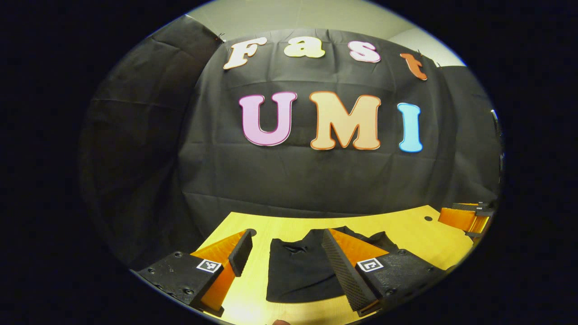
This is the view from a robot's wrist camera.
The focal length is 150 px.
The estimated depth of the surface at x=326, y=97 from the camera is 21.9 inches.
Of the surface at x=271, y=233 and the surface at x=393, y=181, nearest the camera position is the surface at x=271, y=233.
The depth at the surface at x=245, y=209 is 28.2 inches.
